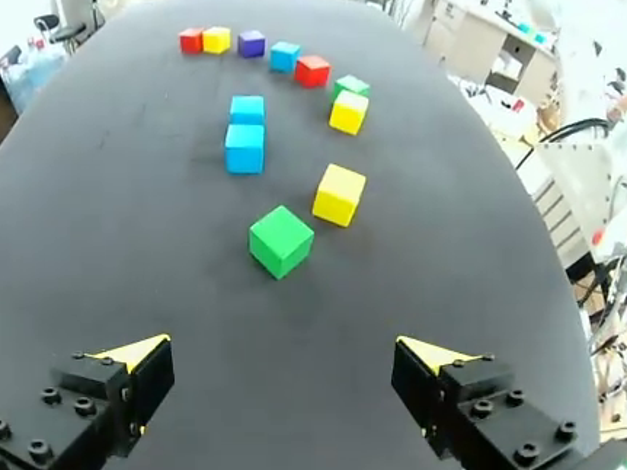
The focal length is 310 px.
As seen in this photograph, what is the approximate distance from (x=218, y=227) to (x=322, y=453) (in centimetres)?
17.3

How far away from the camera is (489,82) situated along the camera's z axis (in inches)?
73.77

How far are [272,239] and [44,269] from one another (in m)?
0.187

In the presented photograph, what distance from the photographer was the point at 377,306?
0.210 m

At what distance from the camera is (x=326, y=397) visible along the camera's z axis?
0.558 feet

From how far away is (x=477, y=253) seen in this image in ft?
0.827

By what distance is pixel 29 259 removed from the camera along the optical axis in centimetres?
17.0

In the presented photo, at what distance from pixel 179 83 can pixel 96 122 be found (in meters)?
0.115

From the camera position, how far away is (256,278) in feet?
0.674

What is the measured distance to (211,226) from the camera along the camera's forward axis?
0.221 m

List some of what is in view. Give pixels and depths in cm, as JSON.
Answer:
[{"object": "green cube", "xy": [281, 239], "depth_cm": 19.2}]

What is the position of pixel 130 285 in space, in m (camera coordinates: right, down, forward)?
(-0.126, 0.036, 0.183)

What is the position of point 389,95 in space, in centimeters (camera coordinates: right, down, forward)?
(10.5, -18.6, 37.4)

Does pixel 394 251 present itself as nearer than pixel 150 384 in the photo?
No

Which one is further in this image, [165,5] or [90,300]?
[165,5]

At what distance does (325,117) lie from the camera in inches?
12.52

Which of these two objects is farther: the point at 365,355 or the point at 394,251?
the point at 394,251

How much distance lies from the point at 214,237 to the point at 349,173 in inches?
4.47
